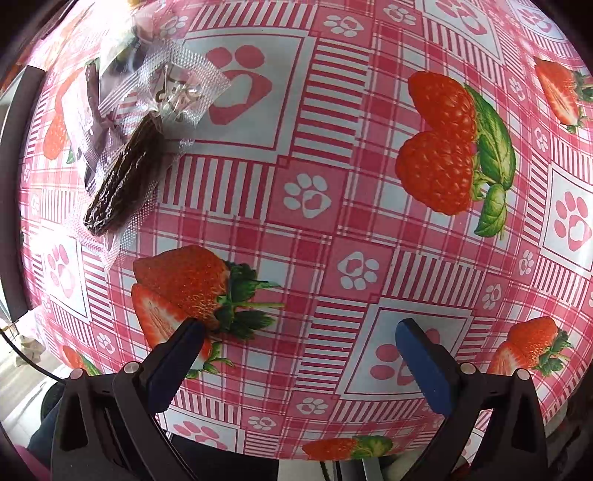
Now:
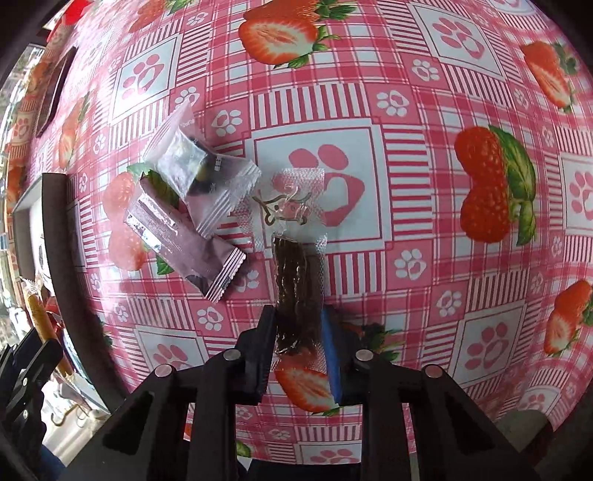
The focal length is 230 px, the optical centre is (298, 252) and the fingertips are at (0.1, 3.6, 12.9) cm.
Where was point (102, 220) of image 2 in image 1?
[50, 111]
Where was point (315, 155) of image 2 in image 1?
[232, 53]
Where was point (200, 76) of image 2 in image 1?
out of view
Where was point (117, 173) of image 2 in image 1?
[77, 68]
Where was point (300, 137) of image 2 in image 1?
[226, 38]
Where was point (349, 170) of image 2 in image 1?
[260, 69]
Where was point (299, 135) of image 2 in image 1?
[226, 36]
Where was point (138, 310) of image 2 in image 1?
[46, 203]
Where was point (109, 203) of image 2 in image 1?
[60, 95]
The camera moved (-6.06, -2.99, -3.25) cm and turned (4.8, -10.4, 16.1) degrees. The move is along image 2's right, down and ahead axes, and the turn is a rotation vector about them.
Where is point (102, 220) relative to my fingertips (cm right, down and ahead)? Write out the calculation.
Same point in image 1: (50, 111)
Lens distortion: too large to triangulate
Depth ≈ 17.2 cm
Right of the camera ≈ -20.4 cm
Down from the camera ≈ -3.3 cm
Offset = (right, down, depth) − fingertips = (-20.4, -3.3, 17.2) − (0.1, 3.6, 12.9) = (-20.5, -6.9, 4.3) cm
Would the fingertips close on that exact spot? no
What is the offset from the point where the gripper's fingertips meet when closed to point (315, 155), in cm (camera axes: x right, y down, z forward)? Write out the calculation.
Same point in image 1: (232, 53)
Lens distortion: too large to triangulate
Depth ≈ 13.9 cm
Right of the camera ≈ 1.1 cm
Down from the camera ≈ -6.3 cm
Offset = (right, down, depth) − fingertips = (1.1, -6.3, 13.9) − (0.1, 3.6, 12.9) = (1.0, -9.9, 1.0) cm
Would the fingertips close on that exact spot? no
